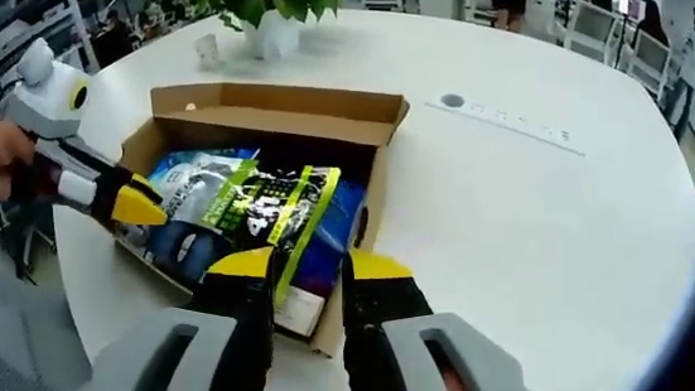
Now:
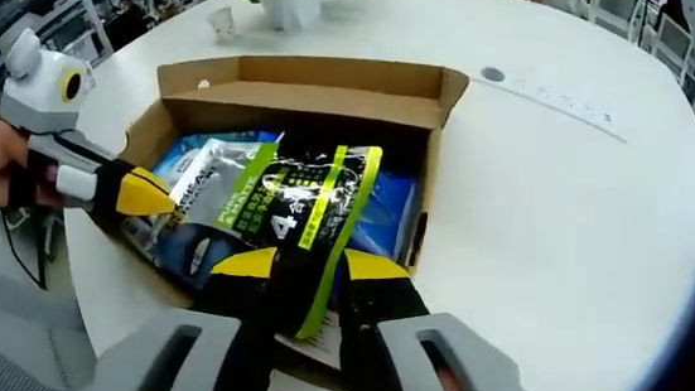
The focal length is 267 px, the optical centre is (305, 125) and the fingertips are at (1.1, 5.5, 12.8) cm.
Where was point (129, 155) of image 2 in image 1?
[126, 164]
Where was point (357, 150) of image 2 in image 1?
[320, 169]
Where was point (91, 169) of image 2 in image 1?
[91, 177]
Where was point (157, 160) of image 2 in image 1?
[148, 171]
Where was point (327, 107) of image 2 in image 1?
[295, 129]
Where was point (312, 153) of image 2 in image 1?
[283, 170]
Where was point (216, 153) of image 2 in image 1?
[203, 164]
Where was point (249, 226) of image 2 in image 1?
[229, 225]
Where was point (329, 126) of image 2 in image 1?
[297, 145]
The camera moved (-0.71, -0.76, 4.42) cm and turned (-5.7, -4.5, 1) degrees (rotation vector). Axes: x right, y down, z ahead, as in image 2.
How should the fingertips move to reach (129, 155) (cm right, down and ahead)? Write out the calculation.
Match in image 1: (126, 164)
Lens distortion: too large to triangulate
Depth ≈ 24.7 cm
Right of the camera ≈ -19.5 cm
Down from the camera ≈ 3.4 cm
Offset = (right, down, depth) − fingertips = (-19.5, 3.4, 24.7) − (1.1, 5.5, 12.8) = (-20.6, -2.1, 11.9) cm
Would closing now pinch that exact spot? no
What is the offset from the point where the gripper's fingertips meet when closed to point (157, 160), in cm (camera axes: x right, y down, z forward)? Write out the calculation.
Match in image 1: (148, 171)
Lens distortion: too large to triangulate
Depth ≈ 28.2 cm
Right of the camera ≈ -17.8 cm
Down from the camera ≈ 4.3 cm
Offset = (right, down, depth) − fingertips = (-17.8, 4.3, 28.2) − (1.1, 5.5, 12.8) = (-18.9, -1.2, 15.4) cm
Would closing now pinch that exact spot? no
